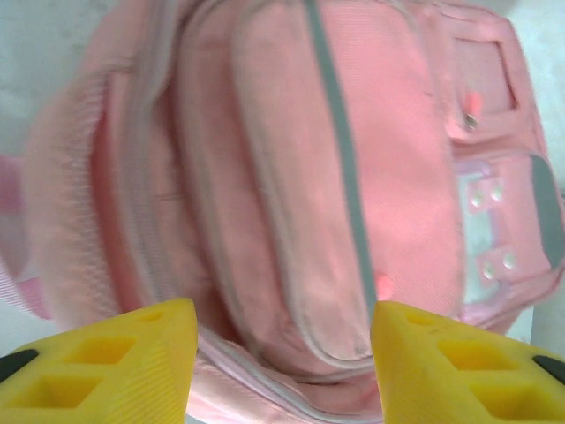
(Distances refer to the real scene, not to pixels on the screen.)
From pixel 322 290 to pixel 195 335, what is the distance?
95mm

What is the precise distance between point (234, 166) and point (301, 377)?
0.12m

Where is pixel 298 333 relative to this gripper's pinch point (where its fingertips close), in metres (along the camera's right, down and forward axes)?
(0.008, 0.036, 0.088)

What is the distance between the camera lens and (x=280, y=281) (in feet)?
0.58

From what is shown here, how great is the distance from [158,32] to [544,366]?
17.7 centimetres

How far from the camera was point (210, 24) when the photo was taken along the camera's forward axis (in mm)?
175

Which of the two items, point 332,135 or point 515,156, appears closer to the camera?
point 332,135

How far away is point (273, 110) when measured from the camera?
0.17 m

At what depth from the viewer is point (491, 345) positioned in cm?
6.8

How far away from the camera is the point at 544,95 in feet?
1.79

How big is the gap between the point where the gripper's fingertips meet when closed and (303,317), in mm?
81

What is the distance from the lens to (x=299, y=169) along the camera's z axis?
17.4cm

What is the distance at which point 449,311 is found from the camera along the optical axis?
0.779ft

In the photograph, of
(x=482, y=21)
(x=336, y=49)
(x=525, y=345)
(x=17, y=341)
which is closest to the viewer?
(x=525, y=345)

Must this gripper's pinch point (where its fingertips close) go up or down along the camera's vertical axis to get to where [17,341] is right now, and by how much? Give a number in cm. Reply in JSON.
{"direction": "down", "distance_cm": 3.2}

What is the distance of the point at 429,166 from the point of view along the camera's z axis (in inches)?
8.98

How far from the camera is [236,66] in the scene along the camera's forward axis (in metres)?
0.17

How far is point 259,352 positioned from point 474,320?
0.18 metres

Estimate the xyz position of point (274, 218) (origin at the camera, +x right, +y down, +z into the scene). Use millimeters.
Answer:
(-3, 4, 167)

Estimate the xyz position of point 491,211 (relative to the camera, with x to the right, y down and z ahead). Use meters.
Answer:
(0.175, 0.001, 0.285)

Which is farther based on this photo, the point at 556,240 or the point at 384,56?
the point at 556,240

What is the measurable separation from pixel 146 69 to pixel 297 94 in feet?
0.24

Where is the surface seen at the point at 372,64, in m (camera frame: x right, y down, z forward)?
(0.056, -0.089, 0.211)

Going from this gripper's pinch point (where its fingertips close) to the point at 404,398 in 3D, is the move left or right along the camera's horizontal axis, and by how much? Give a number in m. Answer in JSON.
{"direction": "right", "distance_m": 0.025}

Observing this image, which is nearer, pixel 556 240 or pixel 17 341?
pixel 17 341

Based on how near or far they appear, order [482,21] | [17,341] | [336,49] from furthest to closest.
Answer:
1. [482,21]
2. [336,49]
3. [17,341]

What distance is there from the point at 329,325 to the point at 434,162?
0.13 m
